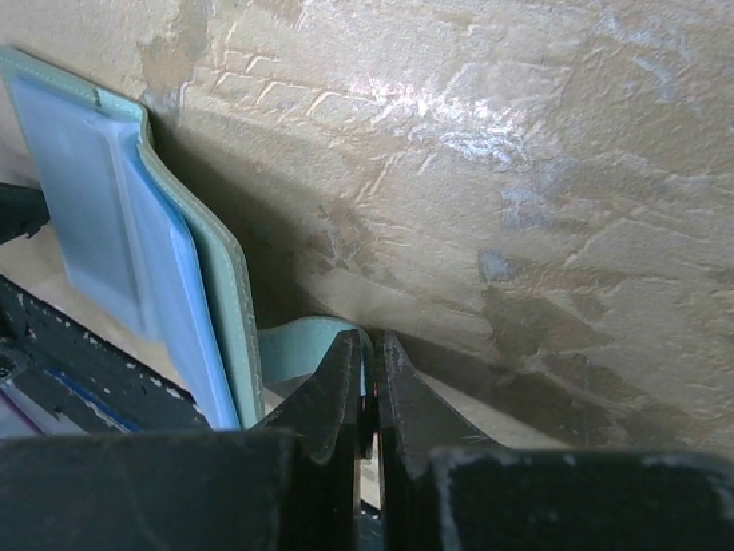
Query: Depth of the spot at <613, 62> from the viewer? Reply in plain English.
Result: Approximately 0.085 m.
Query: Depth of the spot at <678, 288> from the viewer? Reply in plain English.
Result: Approximately 0.096 m.
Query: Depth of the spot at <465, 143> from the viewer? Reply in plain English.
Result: Approximately 0.107 m.
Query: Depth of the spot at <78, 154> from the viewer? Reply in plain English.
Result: Approximately 0.182 m.
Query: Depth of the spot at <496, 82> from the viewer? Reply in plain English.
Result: Approximately 0.098 m.
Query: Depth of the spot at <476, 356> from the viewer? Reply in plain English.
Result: Approximately 0.133 m.
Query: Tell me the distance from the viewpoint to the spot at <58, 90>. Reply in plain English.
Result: 0.178 m, roughly.
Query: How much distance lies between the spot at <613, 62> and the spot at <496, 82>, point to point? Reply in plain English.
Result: Approximately 0.021 m.
